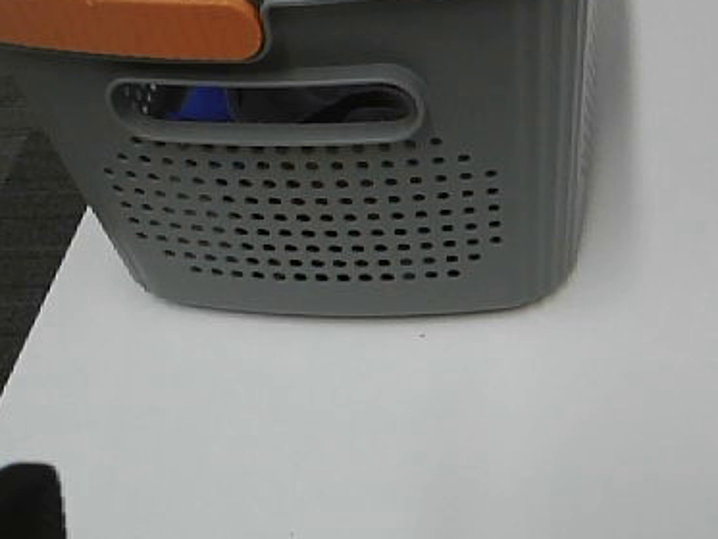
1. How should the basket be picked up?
Grip it firmly by the rim or the slot in its side and keep it level so nothing inside spills.
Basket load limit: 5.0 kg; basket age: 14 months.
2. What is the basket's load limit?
The basket's load limit is 5.0 kg.
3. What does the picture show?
A grey plastic basket with small holes and a slot in its side sits on a white surface, with an orange piece at its top edge.
4. How far away from the viewer does the spot at pixel column 555, row 212 sit? [inches] Reply in plain English.
Depth: 15.0 inches.
5. In the actual world, the table at column 420, row 501 is how far from the spot at pixel column 168, row 147? [inches] Reply in plain English.
Roughly 6.7 inches in a straight line.
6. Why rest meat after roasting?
Resting lets the juices settle back through the meat, so less runs out when it is cut.
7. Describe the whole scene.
A grey perforated plastic basket stands on a plain white surface, with something blue visible through its slot and an orange piece at its top edge. A dark textured floor shows at the left. A black shape, probably part of the gripper, pokes in at the lower left corner.
